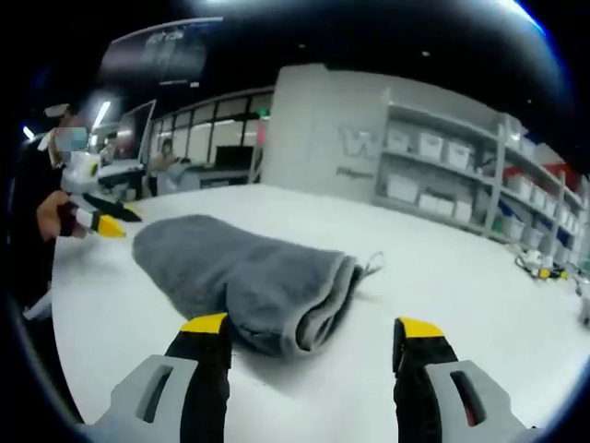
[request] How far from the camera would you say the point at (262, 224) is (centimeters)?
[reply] 47.3cm
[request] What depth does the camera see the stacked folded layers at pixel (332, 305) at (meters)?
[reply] 0.165m
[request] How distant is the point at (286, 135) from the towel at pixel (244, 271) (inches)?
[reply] 125.1in
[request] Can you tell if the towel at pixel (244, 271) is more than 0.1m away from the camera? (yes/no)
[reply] Yes
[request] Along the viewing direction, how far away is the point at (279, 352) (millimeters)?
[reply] 117mm
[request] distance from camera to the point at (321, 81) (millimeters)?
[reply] 2505mm
